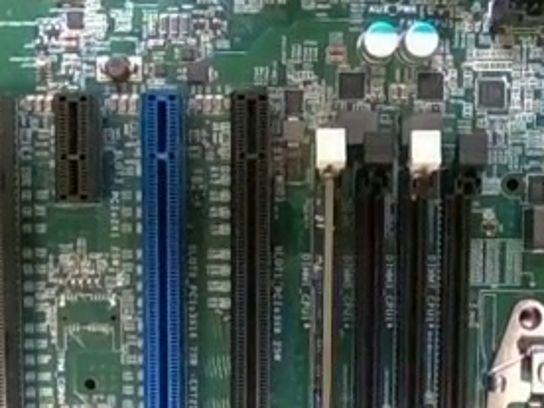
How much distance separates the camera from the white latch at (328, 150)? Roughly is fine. 17 cm
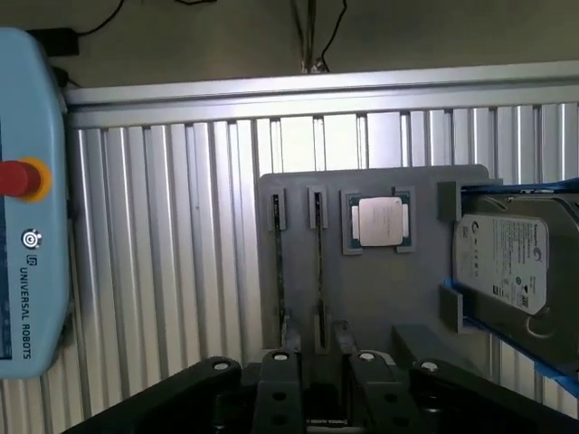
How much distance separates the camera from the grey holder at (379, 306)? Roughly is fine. 33 cm
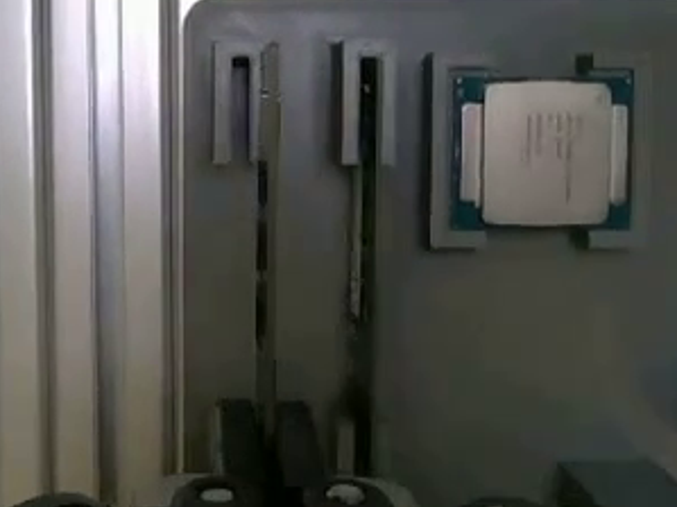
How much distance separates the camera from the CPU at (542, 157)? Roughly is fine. 27 cm
